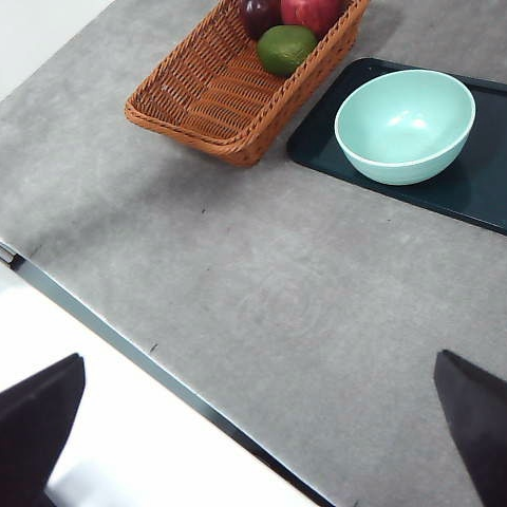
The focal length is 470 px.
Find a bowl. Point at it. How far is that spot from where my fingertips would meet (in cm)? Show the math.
Where the fingertips would meet: pixel (263, 366), depth ≈ 12.3 cm
Bowl: pixel (405, 124), depth ≈ 48.0 cm
Ahead = object depth − fingertip depth = 48.0 − 12.3 = 35.7 cm
Right of the fingertips ≈ 14.5 cm
Down from the fingertips ≈ -15.8 cm
Distance = √(ahead² + right² + down²) = √(35.7² + 14.5² + (-15.8)²) = 41.6 cm
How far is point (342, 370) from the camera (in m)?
0.382
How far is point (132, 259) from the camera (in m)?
0.513
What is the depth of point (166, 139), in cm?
60.2
